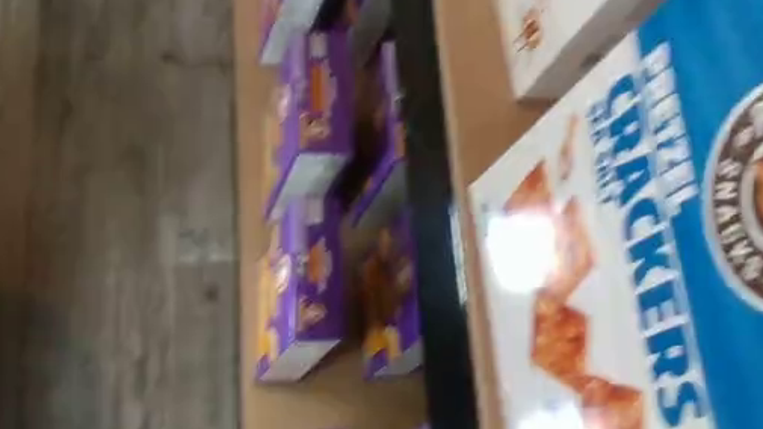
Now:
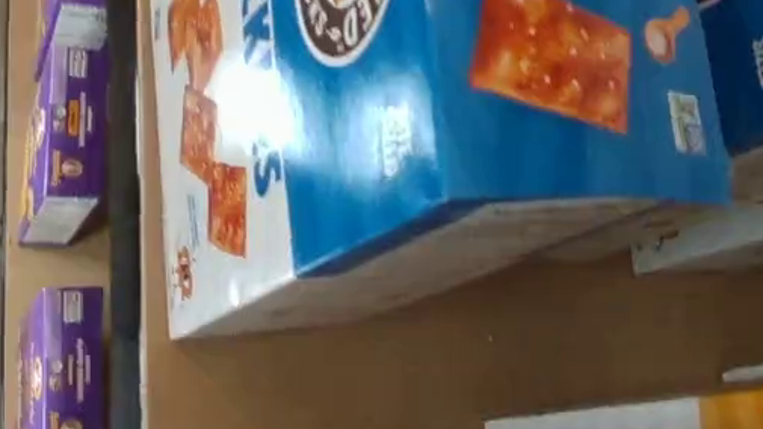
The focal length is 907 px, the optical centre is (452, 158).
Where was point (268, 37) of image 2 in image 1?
[668, 266]
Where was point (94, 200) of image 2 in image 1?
[335, 341]
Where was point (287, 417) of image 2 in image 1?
out of view
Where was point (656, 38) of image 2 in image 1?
out of view
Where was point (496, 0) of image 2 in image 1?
out of view
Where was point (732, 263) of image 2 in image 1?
out of view
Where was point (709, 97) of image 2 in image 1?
out of view
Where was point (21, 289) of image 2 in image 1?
[258, 425]
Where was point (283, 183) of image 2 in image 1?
[708, 420]
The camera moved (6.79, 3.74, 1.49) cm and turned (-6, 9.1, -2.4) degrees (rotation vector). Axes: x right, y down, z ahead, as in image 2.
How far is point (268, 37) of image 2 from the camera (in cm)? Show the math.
Same point in image 1: (668, 266)
Lens distortion: small
Without the rotation = (668, 266) rotated by (6, -9.1, 2.4) degrees = (516, 175)
Parallax in x = 516 − 268 = 248 px
Pixels from centre = 516 − 452 = 64 px
Depth = (focal length × move right − pixels from centre × move ahead) / parallax = (907 × 6.79 − 64 × 1.49) / 248 = (6158.53 − 95.36) / 248 = 6063.17 / 248 = 24.4 cm
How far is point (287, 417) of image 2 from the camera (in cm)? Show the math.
Same point in image 1: out of view, so can't triangulate
Depth ≈ 34.6 cm
